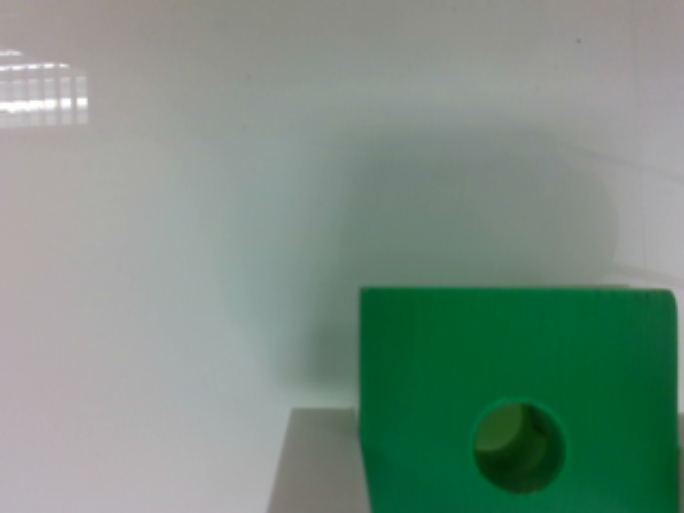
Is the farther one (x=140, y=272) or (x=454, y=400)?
(x=140, y=272)

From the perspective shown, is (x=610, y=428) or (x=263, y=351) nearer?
(x=610, y=428)

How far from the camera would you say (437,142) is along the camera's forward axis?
6.63 inches

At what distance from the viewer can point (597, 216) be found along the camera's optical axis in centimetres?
16.8

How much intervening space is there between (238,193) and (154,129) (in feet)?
0.09

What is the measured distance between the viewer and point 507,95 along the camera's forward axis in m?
0.17

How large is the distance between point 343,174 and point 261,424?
6.8 cm

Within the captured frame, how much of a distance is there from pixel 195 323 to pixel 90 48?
0.07 metres

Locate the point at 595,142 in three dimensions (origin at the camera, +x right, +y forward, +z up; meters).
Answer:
(0.064, 0.168, 0.029)

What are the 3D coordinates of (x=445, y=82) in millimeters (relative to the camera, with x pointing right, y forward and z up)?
(26, 168, 44)

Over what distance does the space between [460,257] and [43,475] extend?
121mm

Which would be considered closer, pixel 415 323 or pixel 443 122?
pixel 415 323

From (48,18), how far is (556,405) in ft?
0.50

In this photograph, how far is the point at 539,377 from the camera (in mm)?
112

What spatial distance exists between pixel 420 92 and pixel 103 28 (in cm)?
8.2

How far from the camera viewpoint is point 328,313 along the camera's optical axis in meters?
0.17

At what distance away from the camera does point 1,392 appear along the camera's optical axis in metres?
0.17

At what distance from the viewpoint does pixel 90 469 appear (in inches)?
6.69

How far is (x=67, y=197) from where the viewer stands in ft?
0.56

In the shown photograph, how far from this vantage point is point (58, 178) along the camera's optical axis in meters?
0.17

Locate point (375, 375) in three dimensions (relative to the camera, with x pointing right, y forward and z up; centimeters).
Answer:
(0.6, 11.3, -2.1)
